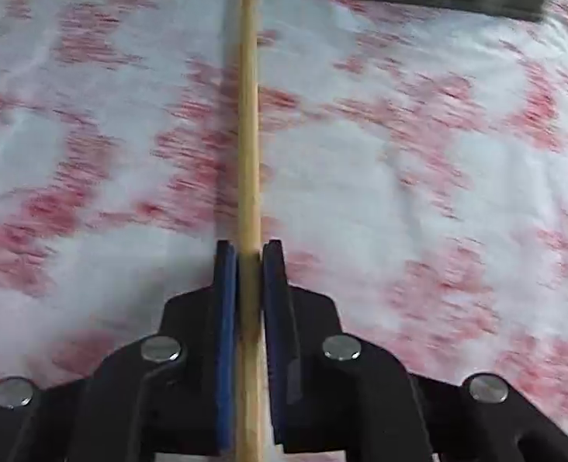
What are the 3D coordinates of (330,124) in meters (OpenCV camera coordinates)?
(0.016, -0.036, 0.162)

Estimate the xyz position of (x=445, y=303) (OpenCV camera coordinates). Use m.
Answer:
(0.048, 0.023, 0.137)

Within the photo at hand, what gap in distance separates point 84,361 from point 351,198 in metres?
0.092

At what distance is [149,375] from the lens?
2.82 inches

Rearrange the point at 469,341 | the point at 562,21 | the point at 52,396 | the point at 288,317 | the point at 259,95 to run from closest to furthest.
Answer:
the point at 52,396
the point at 288,317
the point at 469,341
the point at 259,95
the point at 562,21

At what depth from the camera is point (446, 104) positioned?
175mm

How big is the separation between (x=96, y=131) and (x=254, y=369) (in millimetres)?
91

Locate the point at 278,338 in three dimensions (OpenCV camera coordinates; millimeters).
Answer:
(-1, 20, 85)

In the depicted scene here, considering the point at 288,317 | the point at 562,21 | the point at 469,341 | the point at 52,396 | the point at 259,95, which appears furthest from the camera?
the point at 562,21

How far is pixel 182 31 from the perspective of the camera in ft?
0.567

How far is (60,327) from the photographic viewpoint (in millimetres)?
117

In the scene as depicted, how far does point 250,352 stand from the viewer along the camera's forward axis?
0.393 feet

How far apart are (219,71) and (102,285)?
88 mm

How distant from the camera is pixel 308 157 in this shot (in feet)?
0.505

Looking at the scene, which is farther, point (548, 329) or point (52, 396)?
point (548, 329)

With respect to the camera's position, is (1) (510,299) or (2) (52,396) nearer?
(2) (52,396)

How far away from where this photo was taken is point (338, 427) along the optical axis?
0.072 m

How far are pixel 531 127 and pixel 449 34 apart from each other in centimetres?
5.9

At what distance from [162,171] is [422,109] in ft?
0.323

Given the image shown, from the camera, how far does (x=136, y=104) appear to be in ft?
0.503

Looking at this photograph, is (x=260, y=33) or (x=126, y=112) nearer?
(x=126, y=112)

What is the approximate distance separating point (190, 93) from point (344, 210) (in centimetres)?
6.7

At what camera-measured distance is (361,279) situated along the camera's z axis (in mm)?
138
